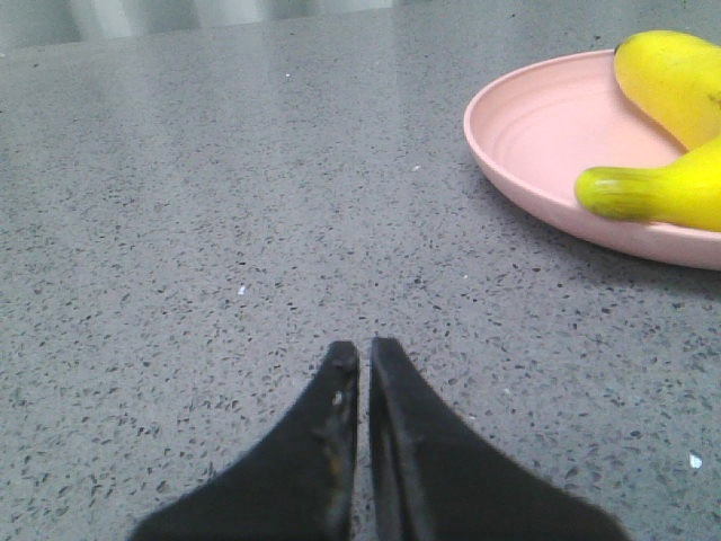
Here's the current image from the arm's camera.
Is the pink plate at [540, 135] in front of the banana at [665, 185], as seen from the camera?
Nope

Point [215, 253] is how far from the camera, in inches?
Roughly 9.6 inches

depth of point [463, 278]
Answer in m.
Roughly 0.213 meters

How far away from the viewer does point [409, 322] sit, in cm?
Roughly 19.6 centimeters

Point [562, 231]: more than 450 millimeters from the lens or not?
Nope

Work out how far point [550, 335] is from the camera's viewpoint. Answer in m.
Roughly 0.185 meters

